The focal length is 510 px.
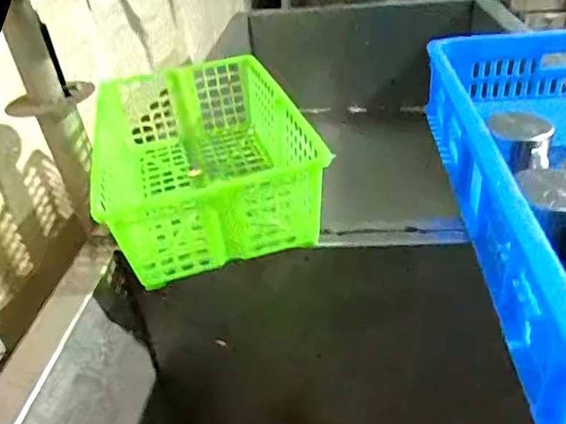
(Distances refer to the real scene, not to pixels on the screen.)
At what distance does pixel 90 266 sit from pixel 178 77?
1.001 feet

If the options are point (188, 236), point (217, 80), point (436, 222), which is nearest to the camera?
point (188, 236)

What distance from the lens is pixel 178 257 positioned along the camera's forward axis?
0.48 m

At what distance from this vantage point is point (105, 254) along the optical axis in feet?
1.79

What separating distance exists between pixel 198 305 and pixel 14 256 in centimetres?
26.6

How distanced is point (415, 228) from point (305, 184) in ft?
0.44

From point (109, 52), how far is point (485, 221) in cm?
81.0

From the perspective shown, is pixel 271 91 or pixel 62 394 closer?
pixel 62 394

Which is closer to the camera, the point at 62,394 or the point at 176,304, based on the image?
the point at 62,394

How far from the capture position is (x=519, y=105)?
0.70 metres

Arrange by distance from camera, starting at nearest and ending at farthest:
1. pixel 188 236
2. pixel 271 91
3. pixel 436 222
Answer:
pixel 188 236
pixel 436 222
pixel 271 91

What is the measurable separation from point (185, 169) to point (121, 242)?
228 mm

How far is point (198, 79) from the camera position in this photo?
0.72 meters

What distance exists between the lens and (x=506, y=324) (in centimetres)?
40.0

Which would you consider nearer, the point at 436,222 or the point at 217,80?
the point at 436,222

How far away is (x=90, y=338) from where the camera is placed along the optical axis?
1.591 ft

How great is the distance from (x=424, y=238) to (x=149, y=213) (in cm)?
26.8

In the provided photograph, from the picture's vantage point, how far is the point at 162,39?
1.29 m

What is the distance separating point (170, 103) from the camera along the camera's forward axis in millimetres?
719

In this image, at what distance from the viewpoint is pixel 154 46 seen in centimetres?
124.0

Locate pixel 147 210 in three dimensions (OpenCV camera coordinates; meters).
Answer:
(-0.118, -0.001, 0.444)

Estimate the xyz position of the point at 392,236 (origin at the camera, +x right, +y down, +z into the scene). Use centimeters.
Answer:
(11.0, 2.4, 51.8)

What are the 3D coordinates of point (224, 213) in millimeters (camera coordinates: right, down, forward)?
(-52, 1, 461)
